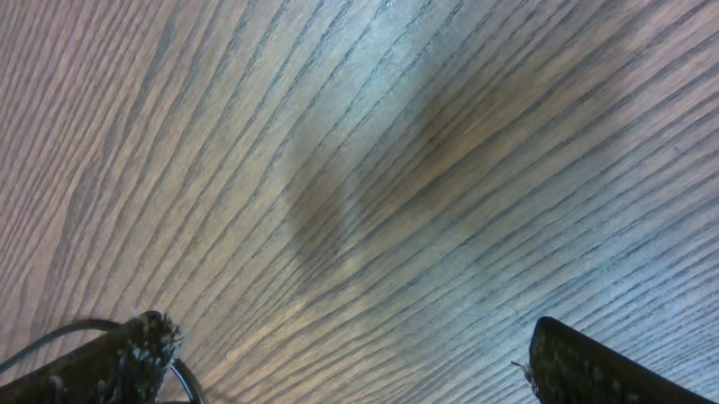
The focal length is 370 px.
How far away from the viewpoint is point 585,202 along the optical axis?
13.3 cm

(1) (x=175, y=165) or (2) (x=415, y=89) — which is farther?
(1) (x=175, y=165)

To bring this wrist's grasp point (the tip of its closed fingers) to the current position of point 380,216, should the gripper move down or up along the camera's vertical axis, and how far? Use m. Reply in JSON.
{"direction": "up", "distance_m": 0.028}

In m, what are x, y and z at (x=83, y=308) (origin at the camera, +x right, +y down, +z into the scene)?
(-0.164, 0.065, 0.217)

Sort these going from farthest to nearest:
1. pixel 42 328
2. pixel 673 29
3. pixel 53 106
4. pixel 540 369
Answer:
pixel 42 328
pixel 53 106
pixel 673 29
pixel 540 369

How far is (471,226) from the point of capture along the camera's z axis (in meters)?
0.15

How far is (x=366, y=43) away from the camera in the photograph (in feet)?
0.44

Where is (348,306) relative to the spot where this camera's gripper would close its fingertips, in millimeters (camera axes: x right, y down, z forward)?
(-3, 15, 77)

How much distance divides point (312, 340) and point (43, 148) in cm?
17.0

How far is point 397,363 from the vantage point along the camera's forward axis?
0.578ft

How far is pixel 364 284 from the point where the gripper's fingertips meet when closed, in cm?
7.2

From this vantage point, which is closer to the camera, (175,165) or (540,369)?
(540,369)

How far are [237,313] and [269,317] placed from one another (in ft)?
0.06

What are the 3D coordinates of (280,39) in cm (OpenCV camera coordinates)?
(-2.9, -6.2, 14.0)

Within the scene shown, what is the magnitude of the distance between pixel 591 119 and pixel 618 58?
0.065 ft

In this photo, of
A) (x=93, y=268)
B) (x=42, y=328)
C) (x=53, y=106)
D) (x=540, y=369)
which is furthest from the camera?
(x=42, y=328)

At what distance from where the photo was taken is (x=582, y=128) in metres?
0.13

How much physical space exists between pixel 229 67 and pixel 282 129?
3.3cm

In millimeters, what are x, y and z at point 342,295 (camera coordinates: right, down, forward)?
(-7, 45, 171)

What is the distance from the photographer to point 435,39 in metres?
0.13

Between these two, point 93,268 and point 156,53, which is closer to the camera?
point 156,53

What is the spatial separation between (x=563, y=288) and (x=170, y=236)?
0.18 meters

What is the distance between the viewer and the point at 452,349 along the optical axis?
6.56 inches

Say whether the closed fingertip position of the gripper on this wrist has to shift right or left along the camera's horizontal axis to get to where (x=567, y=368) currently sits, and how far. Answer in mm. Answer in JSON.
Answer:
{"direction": "right", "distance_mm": 47}

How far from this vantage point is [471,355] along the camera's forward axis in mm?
165

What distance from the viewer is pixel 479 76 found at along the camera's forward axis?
0.13 metres

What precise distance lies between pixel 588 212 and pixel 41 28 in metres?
0.24
